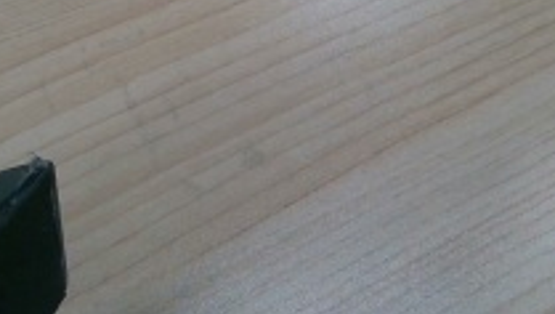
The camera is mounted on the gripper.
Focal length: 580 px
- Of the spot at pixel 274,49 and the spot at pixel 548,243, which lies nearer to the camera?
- the spot at pixel 548,243
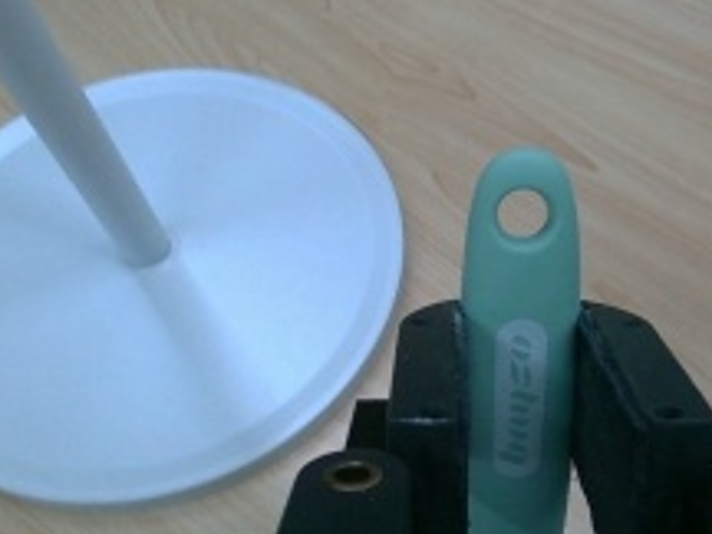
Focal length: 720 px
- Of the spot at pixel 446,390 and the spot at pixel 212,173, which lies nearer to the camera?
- the spot at pixel 446,390
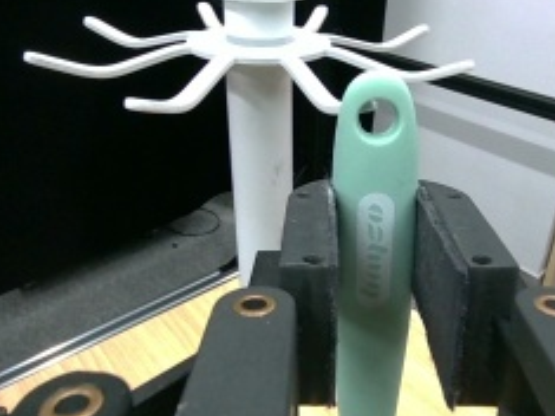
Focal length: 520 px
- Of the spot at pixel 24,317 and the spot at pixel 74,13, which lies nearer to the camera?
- the spot at pixel 74,13
